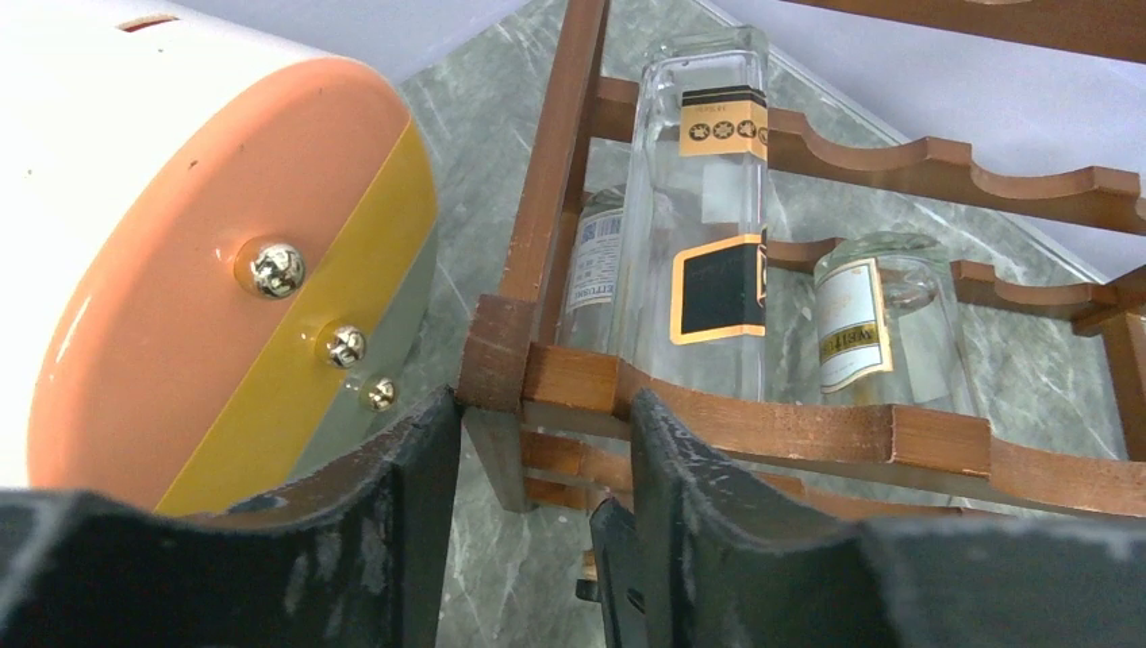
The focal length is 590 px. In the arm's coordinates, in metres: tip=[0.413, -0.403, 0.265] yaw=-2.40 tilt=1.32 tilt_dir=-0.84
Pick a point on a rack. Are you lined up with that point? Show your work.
Rack: pixel (538, 385)
Spot straight below the gripper: (547, 395)
Offset right in the image ≈ -0.002 m
Offset up in the image ≈ 0.001 m
Image right, in the arm's axes = (cos(yaw), sin(yaw)) = (cos(-2.40), sin(-2.40)) = (-0.737, -0.675)
Image up, in the arm's axes = (-sin(yaw), cos(yaw)) = (0.675, -0.737)
Move = offset right × image right + offset up × image up = -0.002 × (-0.737, -0.675) + 0.001 × (0.675, -0.737) = (0.002, 0.001) m
Target = tip + move = (0.413, -0.403) + (0.002, 0.001) = (0.415, -0.402) m
Distance to move = √(0.002² + 0.001²) = 0.002 m
Lined up (within 0.02 m)? 0.002 < 0.02, so yes
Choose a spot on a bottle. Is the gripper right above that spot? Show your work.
Bottle: pixel (685, 336)
Spot straight below the gripper: (547, 395)
Offset right in the image ≈ 0.053 m
Offset up in the image ≈ 0.044 m
Image right, in the arm's axes = (cos(yaw), sin(yaw)) = (cos(-2.40), sin(-2.40)) = (-0.737, -0.675)
Image up, in the arm's axes = (-sin(yaw), cos(yaw)) = (0.675, -0.737)
Move = offset right × image right + offset up × image up = 0.053 × (-0.737, -0.675) + 0.044 × (0.675, -0.737) = (-0.009, -0.068) m
Target = tip + move = (0.413, -0.403) + (-0.009, -0.068) = (0.404, -0.471) m
Distance to move = √((-0.009)² + (-0.068)²) = 0.069 m
Lined up (within 0.02 m)? 0.069 ≥ 0.02, so no
